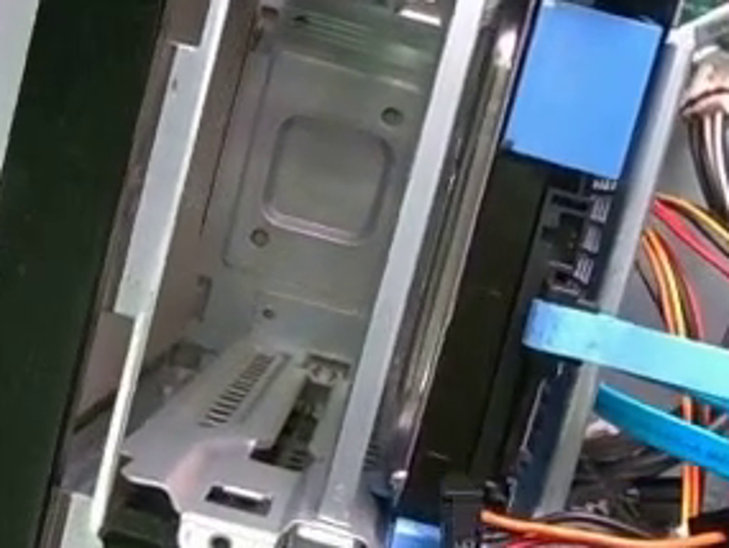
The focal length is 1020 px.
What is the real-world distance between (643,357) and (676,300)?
10.9 cm

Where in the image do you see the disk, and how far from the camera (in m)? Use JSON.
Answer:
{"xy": [561, 239], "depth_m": 0.176}

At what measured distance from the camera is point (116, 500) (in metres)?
0.172

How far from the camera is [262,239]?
0.335 m

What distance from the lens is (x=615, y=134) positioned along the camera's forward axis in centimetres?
17.0

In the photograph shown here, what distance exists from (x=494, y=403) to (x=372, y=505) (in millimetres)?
30

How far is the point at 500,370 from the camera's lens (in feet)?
0.587

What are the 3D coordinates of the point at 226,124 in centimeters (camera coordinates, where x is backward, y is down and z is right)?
(-31.9, -4.7, -4.3)

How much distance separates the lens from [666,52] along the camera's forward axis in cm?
17.7

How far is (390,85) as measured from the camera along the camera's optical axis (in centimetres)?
32.5

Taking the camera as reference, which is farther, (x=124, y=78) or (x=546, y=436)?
(x=546, y=436)

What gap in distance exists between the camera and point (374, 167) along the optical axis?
0.329 metres

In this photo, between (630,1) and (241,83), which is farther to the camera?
(241,83)

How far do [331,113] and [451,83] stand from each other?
6.17 inches

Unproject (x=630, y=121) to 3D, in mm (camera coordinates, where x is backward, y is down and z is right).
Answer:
(-170, -26, 45)

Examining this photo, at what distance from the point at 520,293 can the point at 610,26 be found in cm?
4.7

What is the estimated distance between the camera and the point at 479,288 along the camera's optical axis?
7.02 inches

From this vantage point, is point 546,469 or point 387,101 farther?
point 387,101
